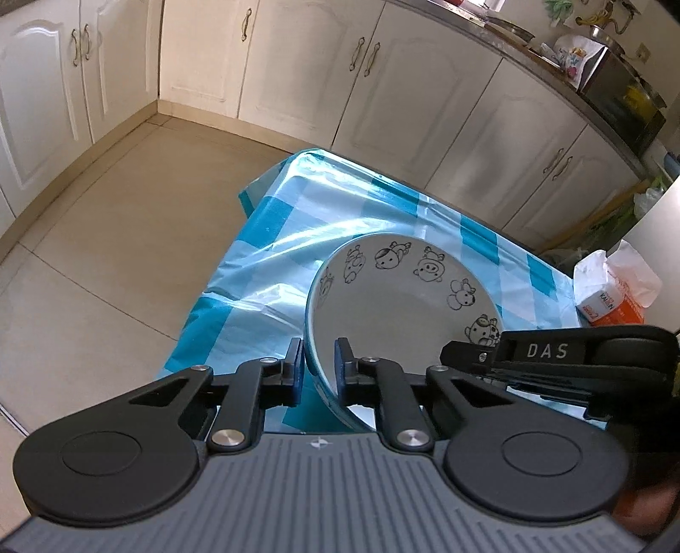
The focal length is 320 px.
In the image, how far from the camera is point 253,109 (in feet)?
3.35

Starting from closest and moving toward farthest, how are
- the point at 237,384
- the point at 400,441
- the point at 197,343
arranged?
1. the point at 400,441
2. the point at 237,384
3. the point at 197,343

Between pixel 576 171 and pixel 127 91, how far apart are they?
1592mm

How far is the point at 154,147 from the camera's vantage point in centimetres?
104.5

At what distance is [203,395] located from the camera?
0.08m

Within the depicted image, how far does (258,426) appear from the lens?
69 mm

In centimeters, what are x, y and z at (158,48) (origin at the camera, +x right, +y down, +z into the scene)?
(-59.9, -81.0, 82.6)

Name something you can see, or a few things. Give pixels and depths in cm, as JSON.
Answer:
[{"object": "tiled floor", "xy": [106, 255], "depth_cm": 75.9}, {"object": "bowl", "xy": [395, 306], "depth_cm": 19.6}]

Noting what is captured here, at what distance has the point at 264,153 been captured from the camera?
1142 mm

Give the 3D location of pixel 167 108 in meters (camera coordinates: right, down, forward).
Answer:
(-0.638, -0.668, 1.067)

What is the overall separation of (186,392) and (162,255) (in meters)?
0.84

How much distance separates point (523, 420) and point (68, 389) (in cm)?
85.2

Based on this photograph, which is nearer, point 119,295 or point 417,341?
point 417,341

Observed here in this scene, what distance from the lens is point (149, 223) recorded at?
2.802 feet

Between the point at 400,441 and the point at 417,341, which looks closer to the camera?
the point at 400,441

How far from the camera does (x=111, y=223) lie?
82.0 cm

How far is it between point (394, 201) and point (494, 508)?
308 mm

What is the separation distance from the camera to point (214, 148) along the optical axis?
110.5cm
